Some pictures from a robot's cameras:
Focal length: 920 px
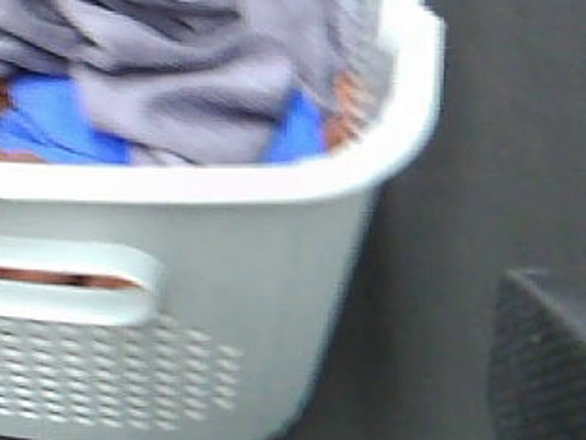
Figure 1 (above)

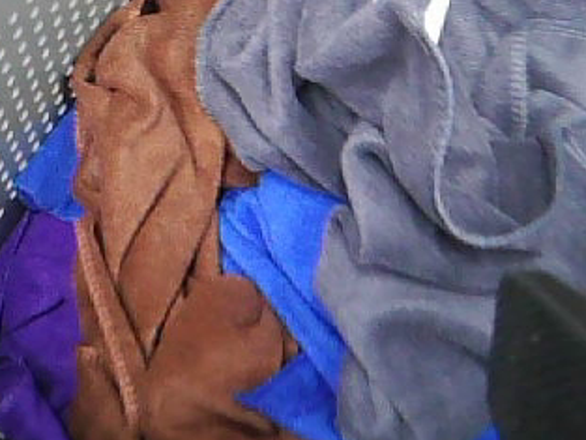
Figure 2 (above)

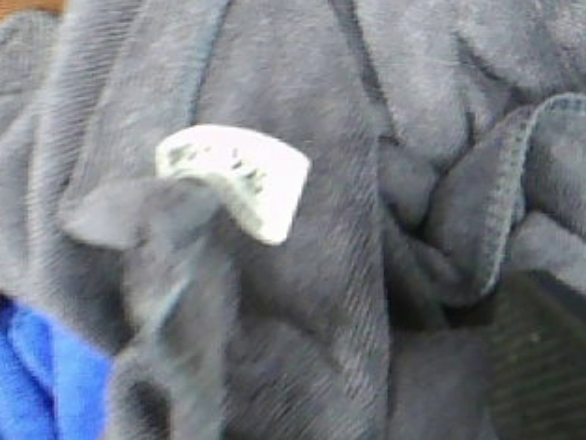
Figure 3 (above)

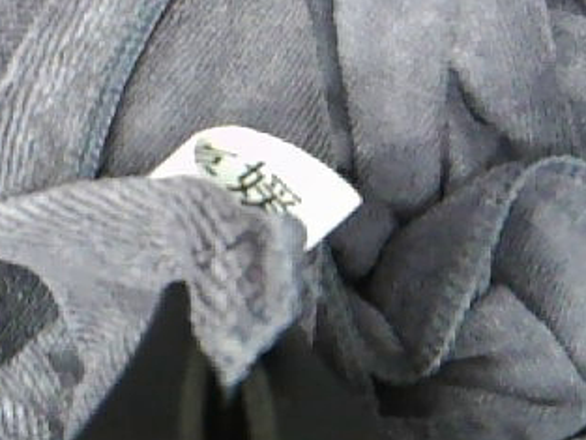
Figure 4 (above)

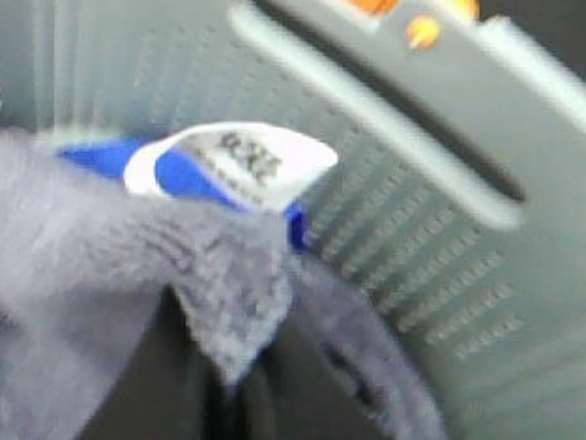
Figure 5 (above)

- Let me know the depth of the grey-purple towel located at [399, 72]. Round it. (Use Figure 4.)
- 20 cm
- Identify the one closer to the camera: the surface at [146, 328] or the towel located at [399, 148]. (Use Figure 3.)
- The surface at [146, 328]
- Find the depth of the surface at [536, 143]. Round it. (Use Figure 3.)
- 26 cm
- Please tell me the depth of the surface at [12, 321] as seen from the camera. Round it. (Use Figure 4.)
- 18 cm
